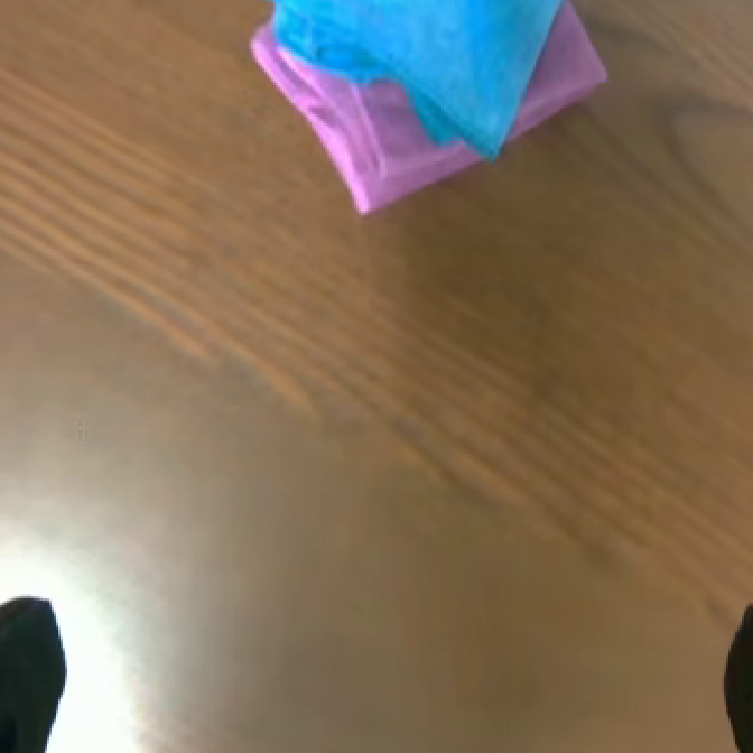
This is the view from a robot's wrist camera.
What's the left-right separation from the fingertips to the blue terry cloth at 440,32 in millimetres?
Answer: Right by 23 mm.
For the TCP to reach the purple cloth at 391,162, what translation is needed in the TCP frame in millimetres?
Answer: Right by 1 mm / up by 11 mm / forward by 298 mm.
Measured only along the gripper's pointing direction, how far away from the fingertips is the blue terry cloth at 440,32 in millimetres?
Answer: About 284 mm.
